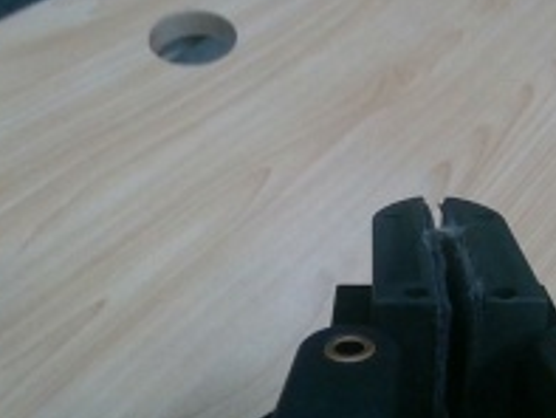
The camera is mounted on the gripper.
> Is the surface at 224,43 farther from the camera than the surface at 23,168, or is it the other way around?
Probably the surface at 224,43.
> So how far is the surface at 419,165 from the surface at 224,43?
Roughly 0.143 meters in a straight line.
> Quick one: depth of the surface at 419,165?
About 0.309 meters from the camera.
> What's the depth to the surface at 60,252?
Close to 0.286 meters.
